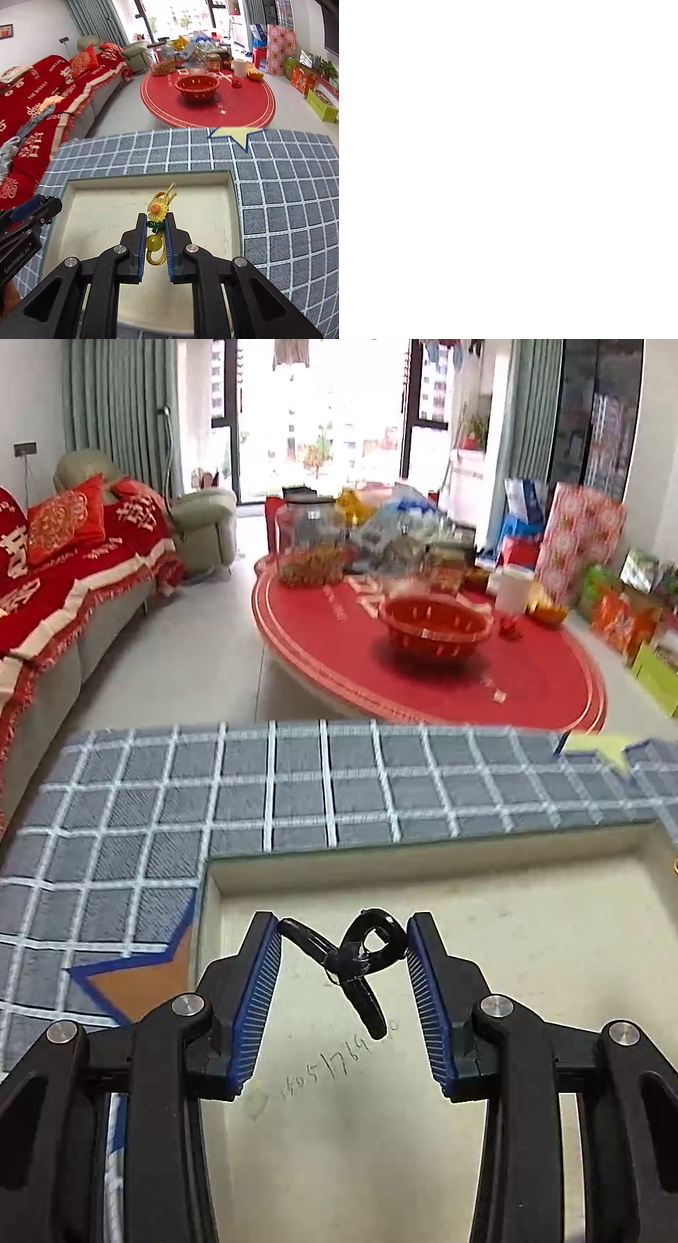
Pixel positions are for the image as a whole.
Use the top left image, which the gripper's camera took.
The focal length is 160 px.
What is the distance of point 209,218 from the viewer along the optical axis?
21.1 cm

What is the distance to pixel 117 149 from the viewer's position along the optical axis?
0.340 meters

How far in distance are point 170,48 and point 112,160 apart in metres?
1.034

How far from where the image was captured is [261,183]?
8.94 inches

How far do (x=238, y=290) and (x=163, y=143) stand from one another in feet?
0.964

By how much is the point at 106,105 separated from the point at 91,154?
164.8 cm

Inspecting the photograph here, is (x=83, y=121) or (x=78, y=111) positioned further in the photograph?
(x=83, y=121)

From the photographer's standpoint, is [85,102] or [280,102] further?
[280,102]

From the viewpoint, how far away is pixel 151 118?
1350 mm

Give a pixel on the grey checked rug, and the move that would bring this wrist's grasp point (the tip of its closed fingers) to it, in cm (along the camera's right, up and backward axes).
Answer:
[289, 208], offset (19.8, -1.3, -6.5)

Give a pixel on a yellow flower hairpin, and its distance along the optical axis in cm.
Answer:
(157, 207), 11.6 cm

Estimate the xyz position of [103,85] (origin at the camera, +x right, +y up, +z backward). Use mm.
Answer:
(-635, 863, -1365)

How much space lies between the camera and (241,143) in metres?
0.283

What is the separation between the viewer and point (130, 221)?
22.7 centimetres

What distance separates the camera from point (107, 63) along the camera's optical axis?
4.872 feet

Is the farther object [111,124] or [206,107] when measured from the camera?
[111,124]

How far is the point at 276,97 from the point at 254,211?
1670mm

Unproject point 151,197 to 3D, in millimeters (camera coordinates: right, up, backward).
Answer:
(-28, -44, -247)

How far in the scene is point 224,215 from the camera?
0.210 metres
